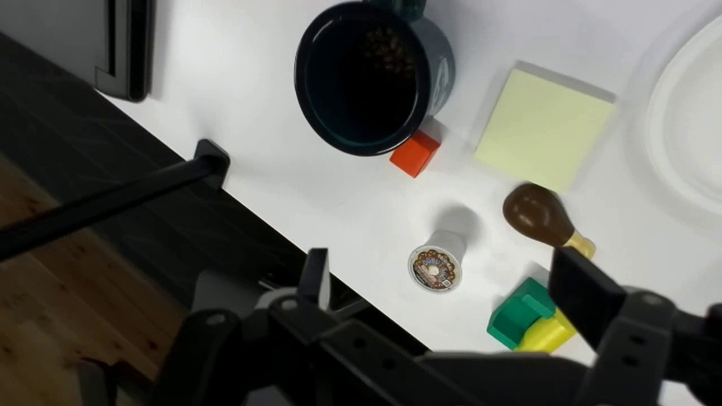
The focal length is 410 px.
The spot at pixel (x=621, y=288) vs the spot at pixel (x=602, y=372): how much deeper into the scene is the first, in millimeters?
About 47 mm.
How far apart, point to point, are the spot at pixel (x=174, y=234) and the spot at pixel (x=321, y=262), in millimeters?
About 1767 mm.
Is the distance from the camera to the spot at pixel (x=321, y=262) greater than the distance to the spot at pixel (x=246, y=258)? True or false?
False.
